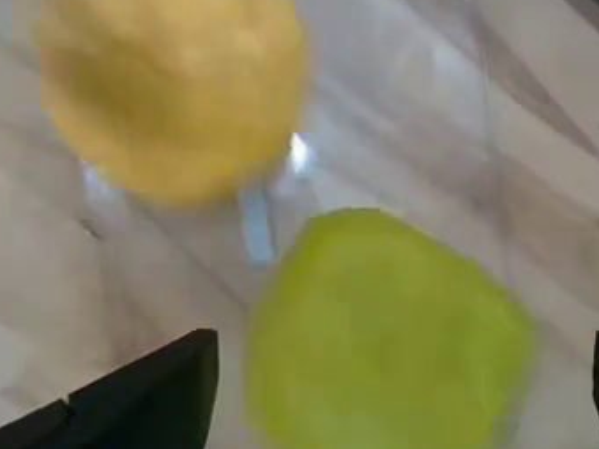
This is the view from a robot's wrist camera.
Q: Quick one: gripper-relative move to the yellow fruit located at (168, 34), all three components (cm)?
A: It needs 5.8 cm left, 5.7 cm up and 6.1 cm forward.
